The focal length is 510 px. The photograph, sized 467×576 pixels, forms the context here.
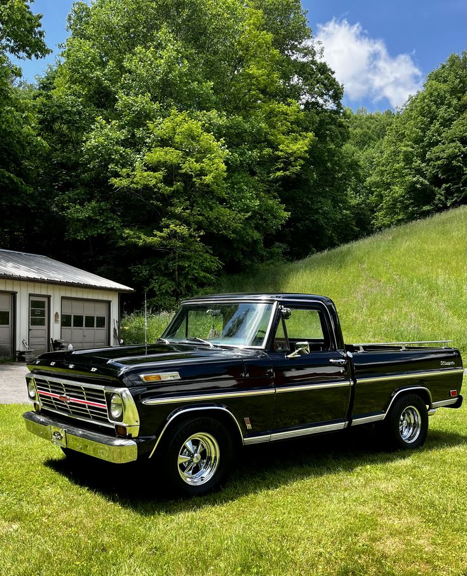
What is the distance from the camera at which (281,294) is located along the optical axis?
5902mm

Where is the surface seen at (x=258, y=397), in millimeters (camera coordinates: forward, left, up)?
(5109, -256, -1104)

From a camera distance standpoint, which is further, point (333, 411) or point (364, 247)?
point (364, 247)

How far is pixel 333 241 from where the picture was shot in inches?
1565

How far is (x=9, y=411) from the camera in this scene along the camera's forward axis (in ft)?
27.2

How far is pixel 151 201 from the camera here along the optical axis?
23.6 m

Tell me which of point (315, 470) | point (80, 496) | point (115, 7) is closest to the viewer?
point (80, 496)

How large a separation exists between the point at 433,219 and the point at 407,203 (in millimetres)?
15606

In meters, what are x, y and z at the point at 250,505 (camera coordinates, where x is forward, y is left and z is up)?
(4.54, -0.15, -1.94)

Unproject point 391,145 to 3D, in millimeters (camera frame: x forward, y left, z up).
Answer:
(48250, -14986, 13566)

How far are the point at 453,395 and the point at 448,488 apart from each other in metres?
2.46

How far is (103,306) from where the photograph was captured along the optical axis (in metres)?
21.8

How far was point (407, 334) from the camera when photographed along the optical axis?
17.8 m

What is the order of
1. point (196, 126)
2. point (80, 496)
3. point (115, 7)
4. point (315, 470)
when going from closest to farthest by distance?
point (80, 496)
point (315, 470)
point (196, 126)
point (115, 7)

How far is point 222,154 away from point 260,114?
24.8ft

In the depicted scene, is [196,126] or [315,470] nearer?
[315,470]

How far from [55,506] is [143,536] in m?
1.07

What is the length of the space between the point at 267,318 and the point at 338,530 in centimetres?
228

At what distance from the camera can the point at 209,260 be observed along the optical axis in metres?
24.0

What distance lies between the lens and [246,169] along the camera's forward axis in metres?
28.9

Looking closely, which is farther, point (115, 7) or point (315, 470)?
point (115, 7)

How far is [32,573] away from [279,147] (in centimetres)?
2892

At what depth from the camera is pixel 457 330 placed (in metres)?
17.4
